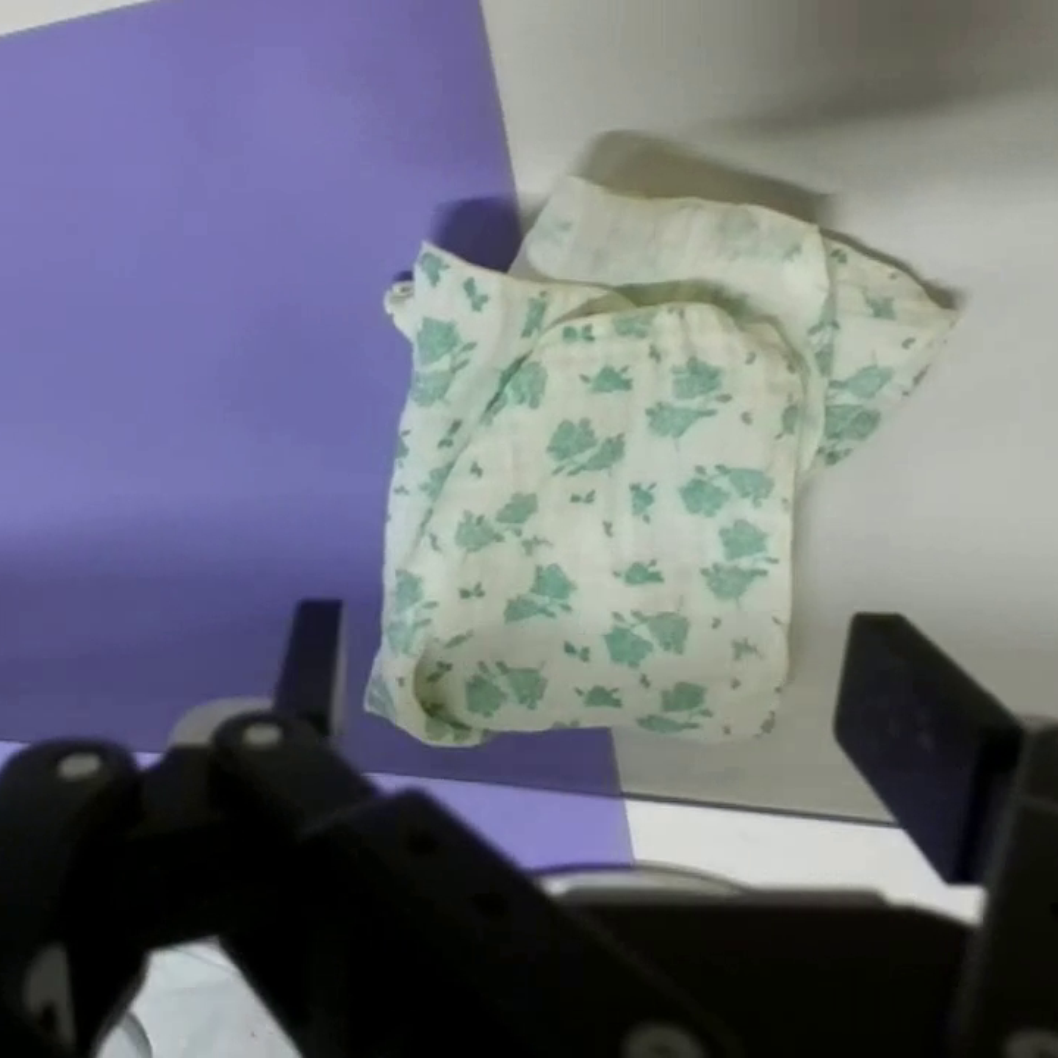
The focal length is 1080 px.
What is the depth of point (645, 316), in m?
0.307
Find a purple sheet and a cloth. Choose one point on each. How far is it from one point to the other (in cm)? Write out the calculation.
Purple sheet: at (87, 368), depth ≈ 35.6 cm
Cloth: at (614, 531), depth ≈ 32.7 cm
Gap across the image ≈ 17.7 cm
Depth gap = 35.6 − 32.7 = 2.9 cm
Total distance = √(gap across the image² + depth gap²) = √(17.7² + 2.9²) = 17.9 cm
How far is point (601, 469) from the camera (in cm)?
32.1
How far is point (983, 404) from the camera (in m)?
0.336
